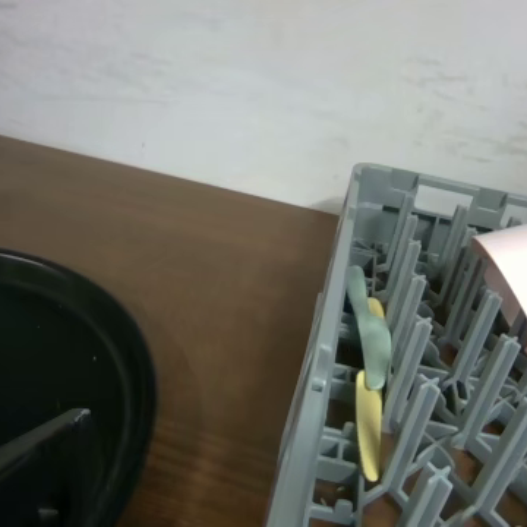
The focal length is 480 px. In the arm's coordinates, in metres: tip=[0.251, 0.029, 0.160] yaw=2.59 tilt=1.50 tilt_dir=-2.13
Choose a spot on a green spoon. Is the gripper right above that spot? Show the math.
Green spoon: at (368, 330)
Going straight down, the gripper lands: below the image
Error right in the image: about 0.058 m
Error up in the image: about 0.222 m
Image right, in the arm's axes = (cos(yaw), sin(yaw)) = (cos(2.59), sin(2.59)) = (-0.852, 0.524)
Image up, in the arm's axes = (-sin(yaw), cos(yaw)) = (-0.524, -0.852)
Move = error right * image right + error up * image up = 0.058 * (-0.852, 0.524) + 0.222 * (-0.524, -0.852) = (-0.166, -0.159) m
New position = tip + move = (0.251, 0.029) + (-0.166, -0.159) = (0.085, -0.130) m
Distance to move = sqrt((-0.166)^2 + (-0.159)^2) = 0.230 m
Lined up (within 0.02 m)? 0.230 >= 0.02, so no
